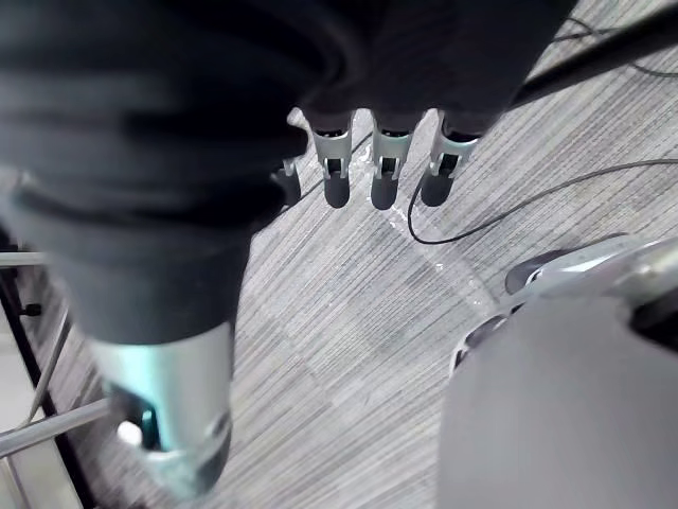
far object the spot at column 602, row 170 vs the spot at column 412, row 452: The spot at column 412, row 452
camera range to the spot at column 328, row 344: 707 mm
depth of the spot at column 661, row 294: 126 mm
